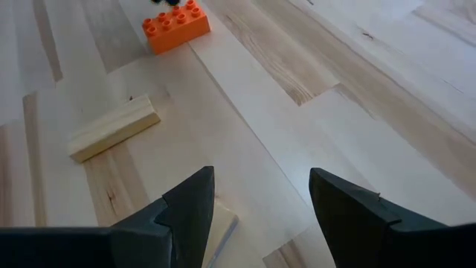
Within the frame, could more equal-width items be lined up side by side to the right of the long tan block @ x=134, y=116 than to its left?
yes
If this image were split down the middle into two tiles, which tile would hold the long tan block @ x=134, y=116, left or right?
left
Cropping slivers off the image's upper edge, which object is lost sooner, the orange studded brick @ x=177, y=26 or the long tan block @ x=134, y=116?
the orange studded brick
